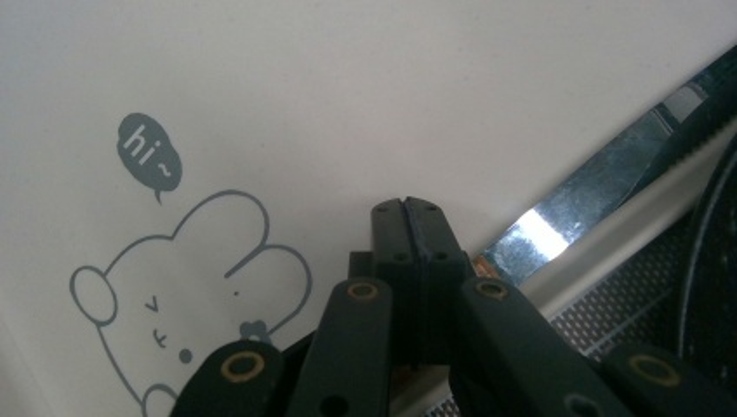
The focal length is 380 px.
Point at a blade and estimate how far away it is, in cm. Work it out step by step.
Position in the image: (677, 125)
Edges: (601, 149), (635, 195)
Apparent span = √((635 - 601)² + (195 - 149)²) = 57 px
Physical span ≈ 1.6 cm
Depth = focal length × physical span / apparent span = 380 × 1.6 / 57 = 10.7 cm
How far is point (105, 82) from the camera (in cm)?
13.4
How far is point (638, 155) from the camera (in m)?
0.11
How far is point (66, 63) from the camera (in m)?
0.14
